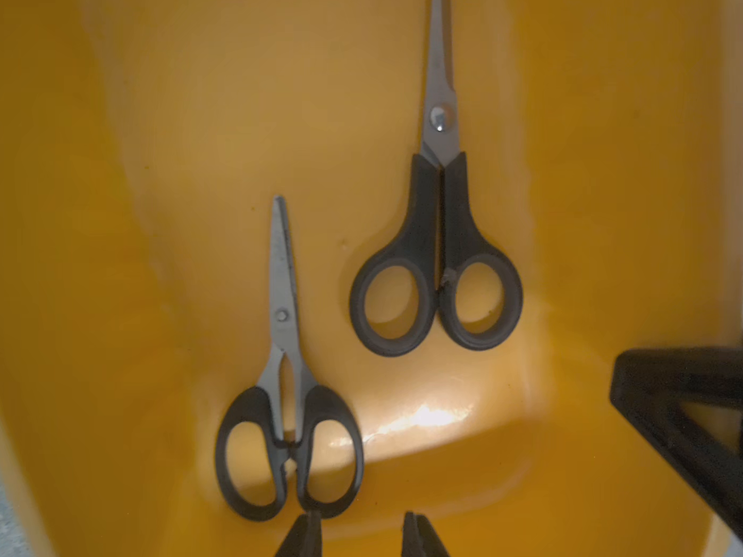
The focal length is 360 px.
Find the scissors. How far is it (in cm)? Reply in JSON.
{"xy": [256, 407], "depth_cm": 14.6}
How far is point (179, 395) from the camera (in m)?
0.141
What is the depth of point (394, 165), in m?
0.139
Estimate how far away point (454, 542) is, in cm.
14.6
